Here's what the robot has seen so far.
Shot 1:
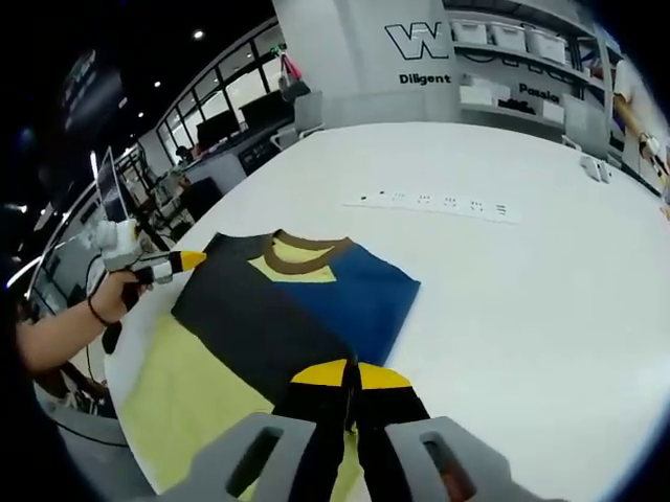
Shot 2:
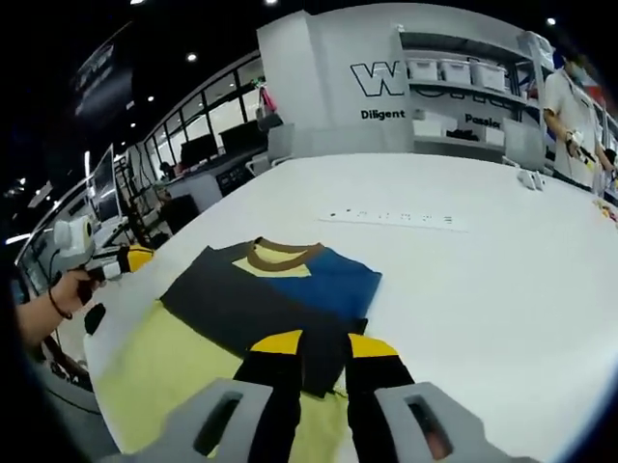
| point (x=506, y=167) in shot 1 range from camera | 35.3 centimeters |
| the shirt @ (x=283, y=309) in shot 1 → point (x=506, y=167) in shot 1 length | 49.8 centimeters |
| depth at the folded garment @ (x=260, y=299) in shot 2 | 24.5 centimeters |
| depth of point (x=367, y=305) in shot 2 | 21.0 centimeters |
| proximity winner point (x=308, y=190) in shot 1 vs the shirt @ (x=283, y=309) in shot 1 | The shirt @ (x=283, y=309) in shot 1 |
